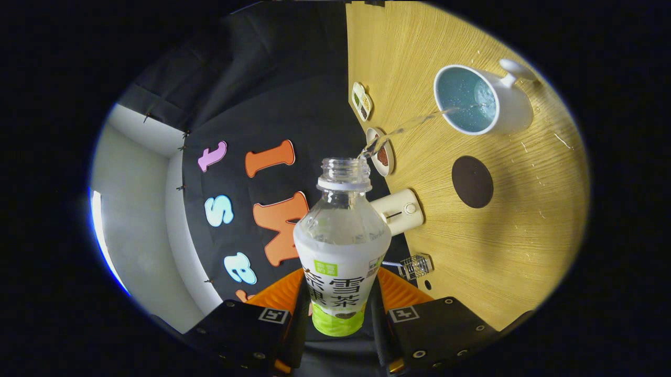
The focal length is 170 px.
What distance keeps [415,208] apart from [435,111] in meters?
0.284

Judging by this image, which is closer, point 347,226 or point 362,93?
point 347,226

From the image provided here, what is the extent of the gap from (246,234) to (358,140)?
0.826 meters

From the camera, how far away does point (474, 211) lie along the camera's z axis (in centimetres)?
23.9

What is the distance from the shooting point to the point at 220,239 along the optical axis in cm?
86.7

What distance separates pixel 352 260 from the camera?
0.269ft

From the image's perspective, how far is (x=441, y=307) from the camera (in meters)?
0.059

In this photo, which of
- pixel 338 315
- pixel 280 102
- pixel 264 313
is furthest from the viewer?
pixel 280 102

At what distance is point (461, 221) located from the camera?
28.5cm

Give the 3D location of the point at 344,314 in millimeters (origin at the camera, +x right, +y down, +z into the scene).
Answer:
(4, 114, 110)

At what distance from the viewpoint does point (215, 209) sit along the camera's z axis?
0.896 m

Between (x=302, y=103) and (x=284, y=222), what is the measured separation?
2.589ft

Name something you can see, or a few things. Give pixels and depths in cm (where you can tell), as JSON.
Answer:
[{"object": "white cup", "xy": [479, 99]}, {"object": "uncapped bottle", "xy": [341, 246], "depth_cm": 8.2}, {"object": "table", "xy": [513, 230]}]

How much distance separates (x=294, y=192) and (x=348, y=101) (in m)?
0.647

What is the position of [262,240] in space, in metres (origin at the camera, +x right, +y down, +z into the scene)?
(-0.408, 0.270, 0.813)

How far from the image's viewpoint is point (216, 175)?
0.922m

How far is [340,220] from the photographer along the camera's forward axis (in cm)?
9.0

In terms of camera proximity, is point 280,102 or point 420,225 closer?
point 420,225
